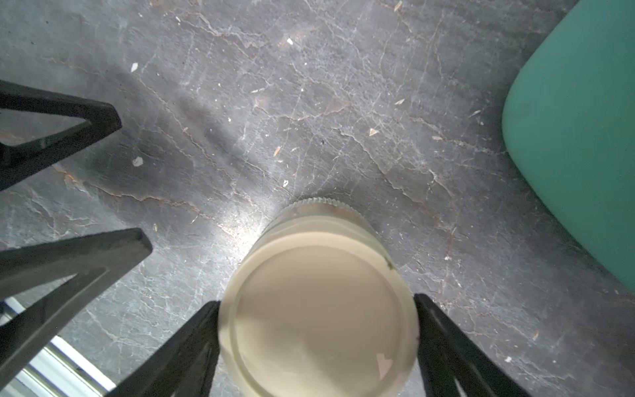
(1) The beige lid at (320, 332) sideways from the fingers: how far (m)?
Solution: 0.003 meters to the right.
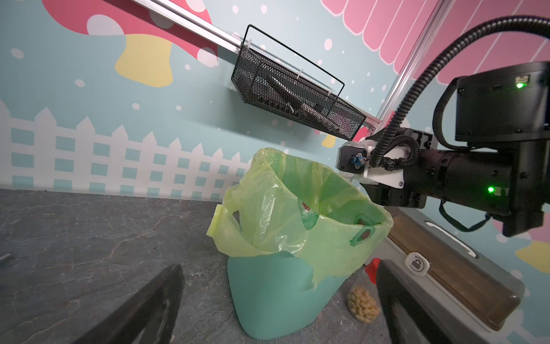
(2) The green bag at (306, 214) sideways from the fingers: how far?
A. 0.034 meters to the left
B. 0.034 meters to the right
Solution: B
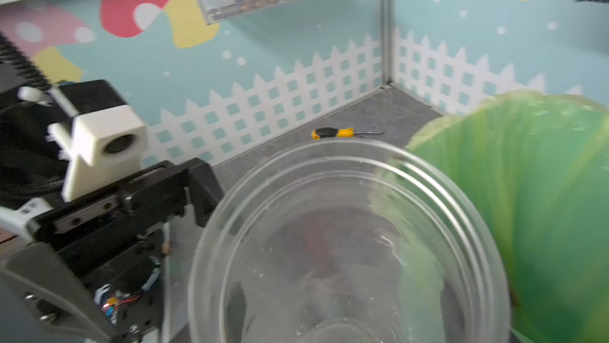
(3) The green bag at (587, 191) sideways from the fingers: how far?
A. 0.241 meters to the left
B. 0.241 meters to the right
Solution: B
